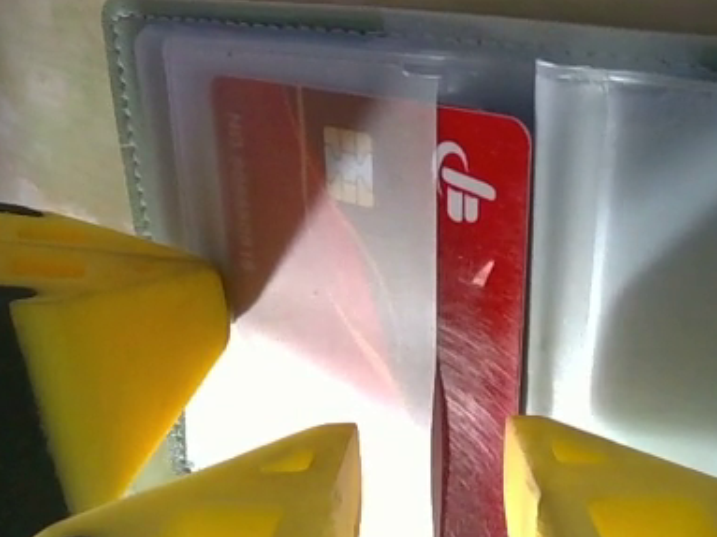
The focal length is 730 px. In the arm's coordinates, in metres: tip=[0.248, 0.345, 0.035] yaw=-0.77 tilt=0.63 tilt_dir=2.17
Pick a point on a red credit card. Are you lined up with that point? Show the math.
Red credit card: at (482, 261)
Going straight down, the gripper lands at: (480, 407)
Error right in the image ≈ 0.000 m
Error up in the image ≈ 0.022 m
Image right, in the arm's axes = (cos(yaw), sin(yaw)) = (cos(-0.77), sin(-0.77)) = (0.718, -0.696)
Image up, in the arm's axes = (-sin(yaw), cos(yaw)) = (0.696, 0.718)
Move = error right * image right + error up * image up = 0.000 * (0.718, -0.696) + 0.022 * (0.696, 0.718) = (0.015, 0.016) m
New position = tip + move = (0.248, 0.345) + (0.015, 0.016) = (0.263, 0.361) m
Length of the move = sqrt(0.015^2 + 0.016^2) = 0.022 m
Lined up (within 0.02 m)? 0.022 >= 0.02, so no
